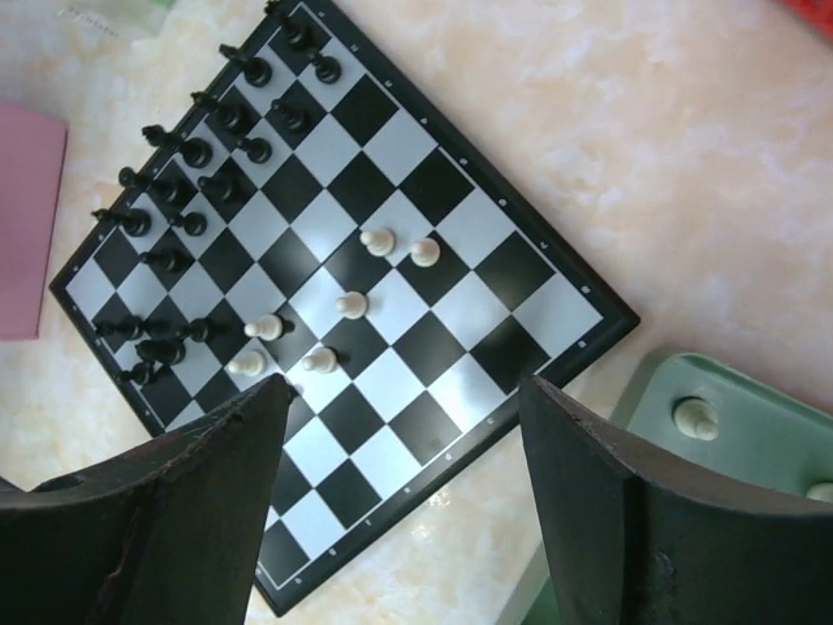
> If the right half of the photo were blacked out, could you still see the pale pawn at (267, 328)?
Yes.
> Would a small rightward step of the gripper, as seen by the wrist camera, shrink its side-to-side gap to the pale pawn?
No.
